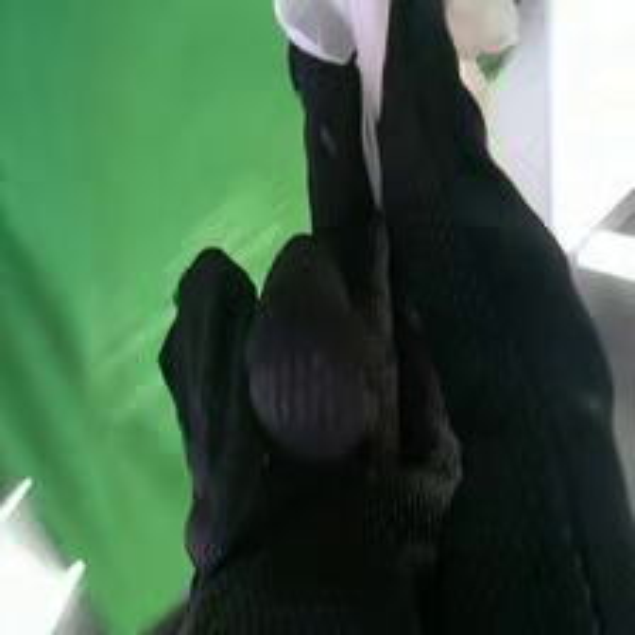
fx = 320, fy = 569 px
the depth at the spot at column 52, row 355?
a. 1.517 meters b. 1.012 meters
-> b
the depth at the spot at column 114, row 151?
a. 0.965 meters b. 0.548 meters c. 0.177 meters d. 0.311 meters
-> a
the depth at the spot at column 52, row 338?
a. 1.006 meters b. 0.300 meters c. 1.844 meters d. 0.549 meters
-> a
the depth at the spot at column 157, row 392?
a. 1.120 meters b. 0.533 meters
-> a
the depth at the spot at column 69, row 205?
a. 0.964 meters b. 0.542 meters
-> a
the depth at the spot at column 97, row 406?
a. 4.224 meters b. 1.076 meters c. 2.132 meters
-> b
